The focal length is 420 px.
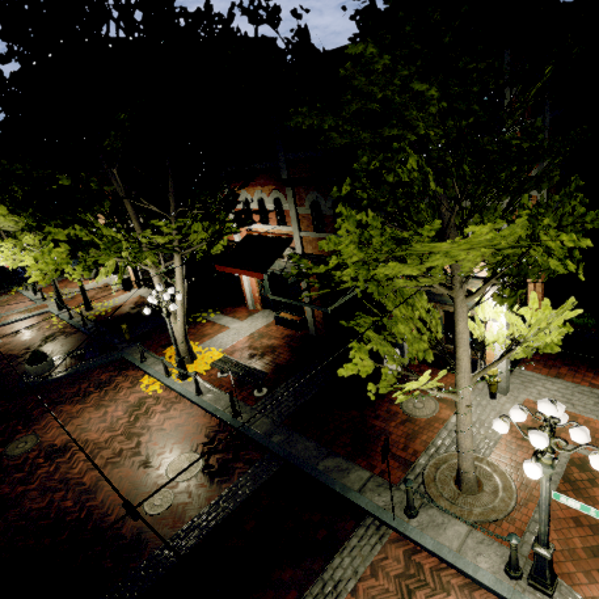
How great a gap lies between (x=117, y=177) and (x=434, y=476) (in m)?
12.3

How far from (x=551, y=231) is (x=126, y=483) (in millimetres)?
11318

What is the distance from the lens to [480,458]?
33.8 ft

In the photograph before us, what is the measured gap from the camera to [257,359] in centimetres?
1579

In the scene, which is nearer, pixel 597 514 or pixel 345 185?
pixel 345 185

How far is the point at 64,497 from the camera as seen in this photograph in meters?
11.2

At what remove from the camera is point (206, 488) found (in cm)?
1082

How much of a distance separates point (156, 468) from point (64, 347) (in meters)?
11.0

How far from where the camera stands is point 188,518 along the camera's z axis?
10098 mm

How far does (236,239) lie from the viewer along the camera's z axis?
1861 cm

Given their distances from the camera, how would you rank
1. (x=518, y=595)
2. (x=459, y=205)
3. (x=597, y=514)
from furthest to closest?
(x=518, y=595)
(x=597, y=514)
(x=459, y=205)

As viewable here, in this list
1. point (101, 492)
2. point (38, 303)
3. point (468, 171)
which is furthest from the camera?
point (38, 303)

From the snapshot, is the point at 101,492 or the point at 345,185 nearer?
the point at 345,185

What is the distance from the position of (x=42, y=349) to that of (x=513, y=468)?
19.8 metres

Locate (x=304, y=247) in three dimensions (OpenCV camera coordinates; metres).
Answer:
(0.17, -1.99, 15.43)

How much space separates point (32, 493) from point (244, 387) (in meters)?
6.48

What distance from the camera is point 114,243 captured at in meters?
11.2

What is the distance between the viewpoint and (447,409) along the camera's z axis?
1197 cm

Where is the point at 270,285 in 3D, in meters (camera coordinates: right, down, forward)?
(-1.33, -0.71, 18.86)

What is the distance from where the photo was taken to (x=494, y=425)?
23.0 feet

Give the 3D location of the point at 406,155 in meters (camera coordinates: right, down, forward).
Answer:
(1.63, -2.22, 6.31)

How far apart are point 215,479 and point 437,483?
17.5 feet

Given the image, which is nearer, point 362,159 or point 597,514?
point 362,159
